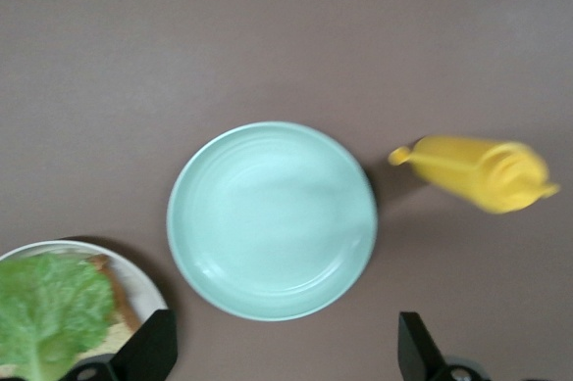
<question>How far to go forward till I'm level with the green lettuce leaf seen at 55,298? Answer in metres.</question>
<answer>0.184 metres along the approach axis.</answer>
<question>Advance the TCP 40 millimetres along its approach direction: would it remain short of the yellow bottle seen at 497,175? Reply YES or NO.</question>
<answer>YES.</answer>
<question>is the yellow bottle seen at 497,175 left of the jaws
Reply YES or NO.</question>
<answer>NO.</answer>
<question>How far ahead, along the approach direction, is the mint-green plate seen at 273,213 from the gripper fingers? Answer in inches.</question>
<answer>8.8 inches in the pointing direction.</answer>
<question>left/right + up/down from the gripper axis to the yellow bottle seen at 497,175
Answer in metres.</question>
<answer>It's 0.129 metres right and 0.054 metres up.</answer>
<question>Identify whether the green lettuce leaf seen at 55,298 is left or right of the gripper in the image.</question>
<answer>My answer: left.</answer>
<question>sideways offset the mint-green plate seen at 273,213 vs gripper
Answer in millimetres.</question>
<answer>Looks like 31 millimetres left.</answer>
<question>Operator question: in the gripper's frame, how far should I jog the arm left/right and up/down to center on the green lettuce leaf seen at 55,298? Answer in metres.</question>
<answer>Move 0.232 metres left and 0.070 metres down.</answer>
